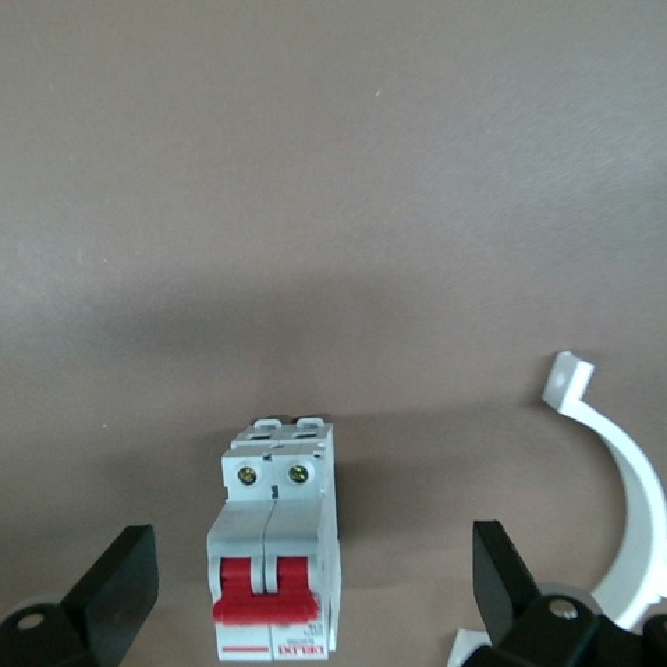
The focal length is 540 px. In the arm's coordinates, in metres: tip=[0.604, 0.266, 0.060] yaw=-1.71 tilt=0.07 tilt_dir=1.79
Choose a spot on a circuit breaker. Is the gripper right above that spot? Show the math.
Circuit breaker: pixel (270, 557)
Where the gripper would land: (316, 525)
Gap right in the picture ~ -0.013 m
Gap up in the picture ~ -0.006 m
Picture right, in the arm's axes = (cos(yaw), sin(yaw)) = (cos(-1.71), sin(-1.71)) = (-0.139, -0.990)
Picture up, in the arm's axes = (-sin(yaw), cos(yaw)) = (0.990, -0.139)
Move = gap right * picture right + gap up * picture up = -0.013 * (-0.139, -0.990) + (-0.006) * (0.990, -0.139) = (-0.004, 0.014) m
New position = tip + move = (0.604, 0.266) + (-0.004, 0.014) = (0.600, 0.280) m
Length of the move = sqrt((-0.004)**2 + 0.014**2) = 0.015 m
Lined up (within 0.02 m)? 0.015 < 0.02, so yes
